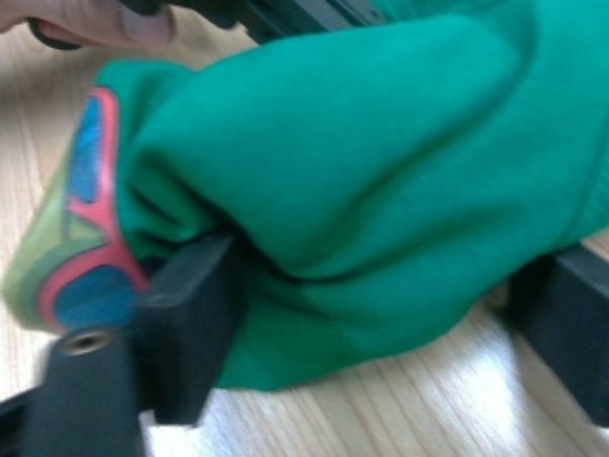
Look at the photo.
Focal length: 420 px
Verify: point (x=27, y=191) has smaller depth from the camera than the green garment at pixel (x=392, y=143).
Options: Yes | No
No
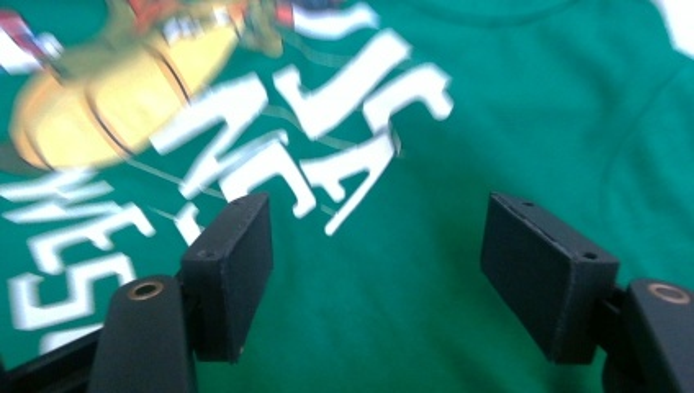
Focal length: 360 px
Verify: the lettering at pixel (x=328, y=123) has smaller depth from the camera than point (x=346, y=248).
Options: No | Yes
No
